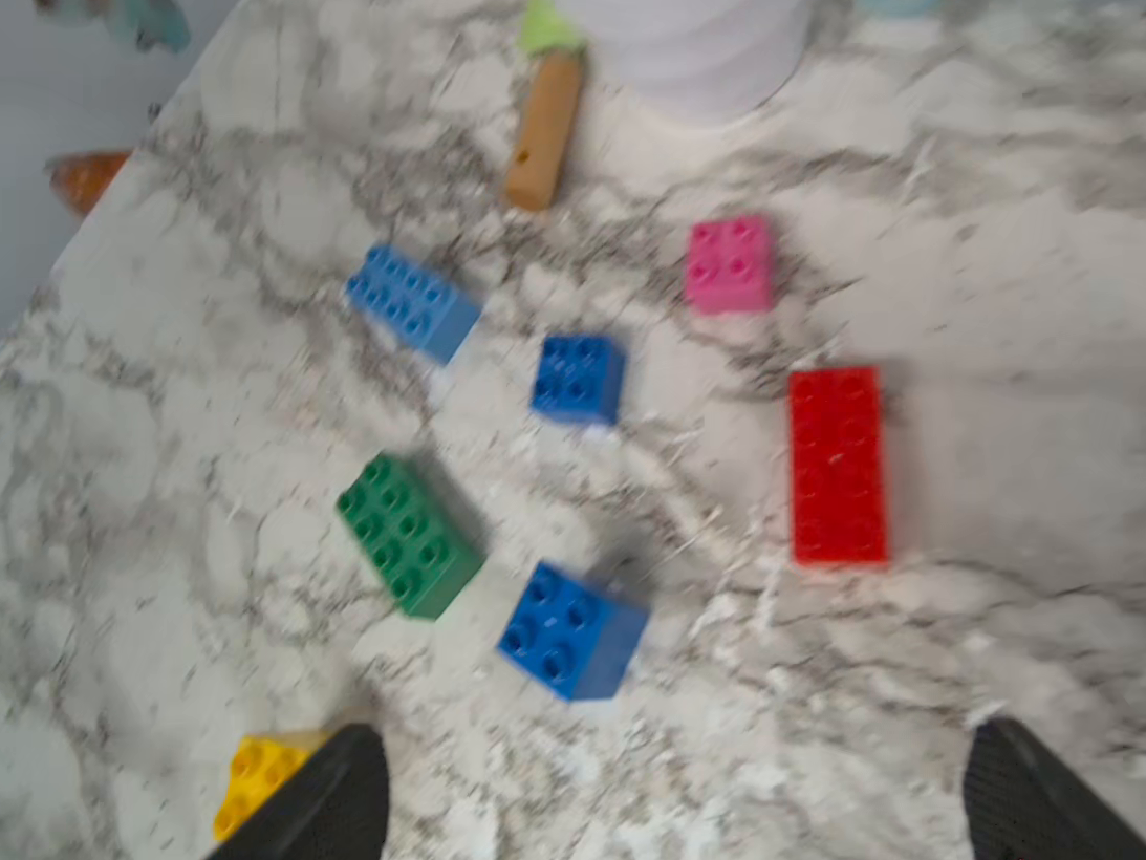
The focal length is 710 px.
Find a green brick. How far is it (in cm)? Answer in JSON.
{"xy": [426, 560], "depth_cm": 27.9}
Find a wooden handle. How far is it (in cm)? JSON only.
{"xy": [559, 79], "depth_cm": 35.2}
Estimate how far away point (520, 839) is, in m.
0.25
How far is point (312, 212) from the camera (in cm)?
40.9
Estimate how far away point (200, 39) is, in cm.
55.1
